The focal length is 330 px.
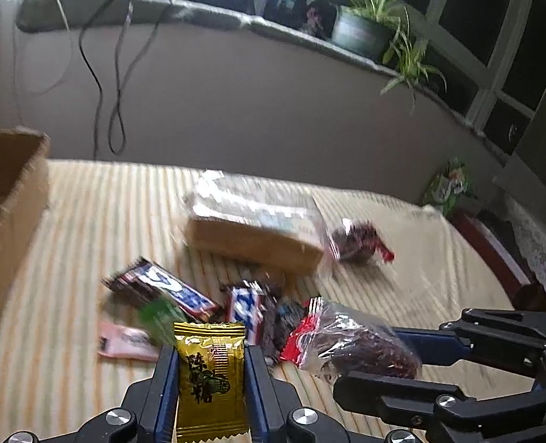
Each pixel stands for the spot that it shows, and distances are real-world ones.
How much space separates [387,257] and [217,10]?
0.528 meters

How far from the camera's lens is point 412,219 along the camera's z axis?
1.551 ft

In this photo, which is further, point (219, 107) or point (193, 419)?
point (219, 107)

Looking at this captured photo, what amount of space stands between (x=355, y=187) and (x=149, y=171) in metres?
0.679

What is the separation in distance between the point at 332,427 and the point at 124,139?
0.660 metres

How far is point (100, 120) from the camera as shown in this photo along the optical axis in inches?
22.29

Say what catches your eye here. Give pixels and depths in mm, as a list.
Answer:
- potted plant (361, 26): 668 mm
- pink packet (125, 341): 165 mm
- striped tablecloth (91, 217): 241 mm
- yellow candy packet (211, 380): 107 mm

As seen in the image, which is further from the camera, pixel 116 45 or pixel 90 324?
pixel 116 45

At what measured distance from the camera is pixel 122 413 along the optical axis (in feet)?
0.221

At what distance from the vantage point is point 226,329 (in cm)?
11.6

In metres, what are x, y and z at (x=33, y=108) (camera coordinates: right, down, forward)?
(-0.451, -0.248, 0.491)

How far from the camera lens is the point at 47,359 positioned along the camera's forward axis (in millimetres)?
136

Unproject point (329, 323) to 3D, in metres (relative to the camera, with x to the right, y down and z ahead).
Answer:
(0.025, 0.043, 0.136)

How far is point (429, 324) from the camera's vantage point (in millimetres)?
292

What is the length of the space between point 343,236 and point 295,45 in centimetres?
48.2

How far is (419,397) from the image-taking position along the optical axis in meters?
0.105

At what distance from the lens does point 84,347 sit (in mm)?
154

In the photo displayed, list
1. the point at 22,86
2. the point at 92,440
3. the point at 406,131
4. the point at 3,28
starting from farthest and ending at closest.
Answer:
the point at 406,131, the point at 22,86, the point at 3,28, the point at 92,440
